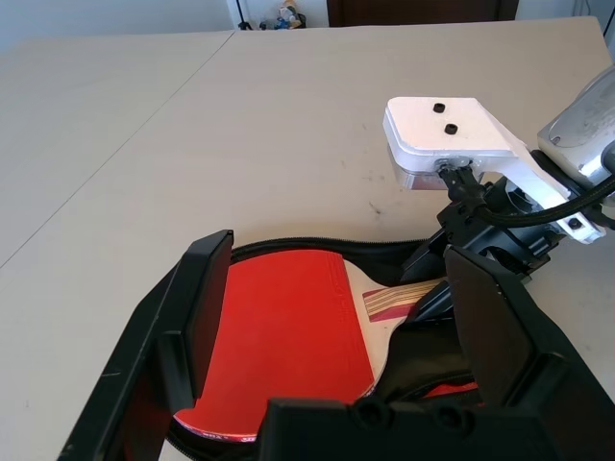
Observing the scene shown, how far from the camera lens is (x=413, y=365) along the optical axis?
252 millimetres

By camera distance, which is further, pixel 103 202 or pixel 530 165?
pixel 103 202

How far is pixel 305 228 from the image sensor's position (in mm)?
355

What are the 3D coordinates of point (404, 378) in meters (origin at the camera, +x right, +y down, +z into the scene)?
(0.063, 0.096, 0.247)

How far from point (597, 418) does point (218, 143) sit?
1.506ft

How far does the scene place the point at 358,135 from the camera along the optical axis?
43.2 cm

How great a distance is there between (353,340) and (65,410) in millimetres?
215

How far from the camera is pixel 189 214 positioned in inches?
15.47

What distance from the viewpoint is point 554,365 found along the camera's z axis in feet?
0.254

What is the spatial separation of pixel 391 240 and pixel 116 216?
293 millimetres

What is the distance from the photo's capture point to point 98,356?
298mm

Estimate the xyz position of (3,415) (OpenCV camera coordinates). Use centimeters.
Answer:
(-22.5, 13.6, 27.9)

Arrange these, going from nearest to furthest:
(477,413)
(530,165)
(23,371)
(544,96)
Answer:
(477,413)
(530,165)
(23,371)
(544,96)

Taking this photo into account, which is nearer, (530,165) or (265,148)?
(530,165)

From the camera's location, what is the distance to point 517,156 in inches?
7.63

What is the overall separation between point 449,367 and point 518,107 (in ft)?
1.053

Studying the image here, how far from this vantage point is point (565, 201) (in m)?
0.194
